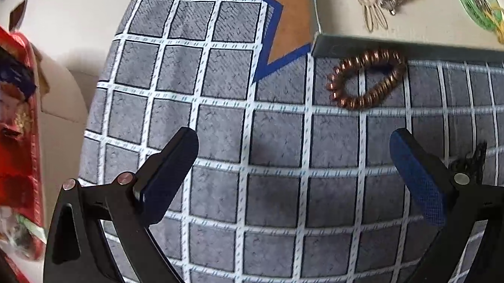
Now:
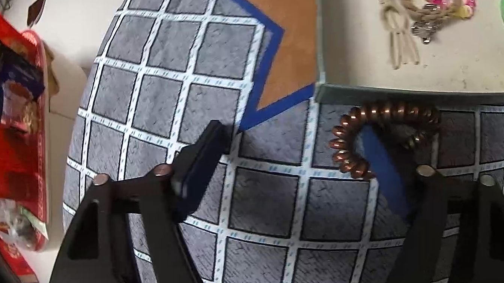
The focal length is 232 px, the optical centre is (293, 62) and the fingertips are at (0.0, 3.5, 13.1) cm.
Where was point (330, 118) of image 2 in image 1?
[324, 68]
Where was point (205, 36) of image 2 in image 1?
[220, 12]
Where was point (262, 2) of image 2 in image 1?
out of view
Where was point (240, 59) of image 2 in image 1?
[250, 27]
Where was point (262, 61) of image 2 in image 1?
[268, 28]
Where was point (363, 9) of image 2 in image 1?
out of view
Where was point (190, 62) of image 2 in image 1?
[209, 32]
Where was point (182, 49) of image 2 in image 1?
[200, 23]
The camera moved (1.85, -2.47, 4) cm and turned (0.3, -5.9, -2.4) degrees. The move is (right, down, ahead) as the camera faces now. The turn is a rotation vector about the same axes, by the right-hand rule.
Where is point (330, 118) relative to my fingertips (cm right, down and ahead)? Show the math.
Same point in image 1: (324, 68)
Lens distortion: small
Without the rotation = (324, 68) rotated by (-0.3, 5.9, 2.4) degrees = (348, 71)
Parallax in y = 71 - 118 = -47 px
Pixels from centre = 71 - 62 = 9 px
Depth = (focal length * move down - pixels from centre * move ahead) / parallax = (232 * (-2.47) - 9 * 4) / (-47) = (-573.04 - 36) / (-47) = -609.04 / (-47) = 13.0 cm
Right of the camera = (x - centre x) * depth / focal length = (330 - 293) * 13.0 / 232 = 2.1 cm
Down from the camera = (y - centre y) * depth / focal length = (118 - 62) * 13.0 / 232 = 3.1 cm
From the fingertips = (right, down, depth) - fingertips = (2.1, 3.1, 13.0) - (0.0, 3.5, 13.1) = (2.1, -0.4, -0.1) cm
Between the fingers? maybe
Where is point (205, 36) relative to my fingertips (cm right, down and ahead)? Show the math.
Same point in image 1: (220, 12)
Lens distortion: small
Without the rotation = (220, 12) rotated by (-0.3, 5.9, 2.4) degrees = (248, 12)
Parallax in x = 248 - 205 = 43 px
Pixels from centre = 248 - 293 = -45 px
Depth = (focal length * move right - pixels from centre * move ahead) / parallax = (232 * 1.85 - (-45) * 4) / 43 = (429.2 - (-180)) / 43 = 609.2 / 43 = 14.2 cm
Right of the camera ≈ -5.7 cm
Down from the camera ≈ -1.7 cm
From the fingertips = (right, down, depth) - fingertips = (-5.7, -1.7, 14.2) - (0.0, 3.5, 13.1) = (-5.7, -5.2, 1.1) cm
Between the fingers? no
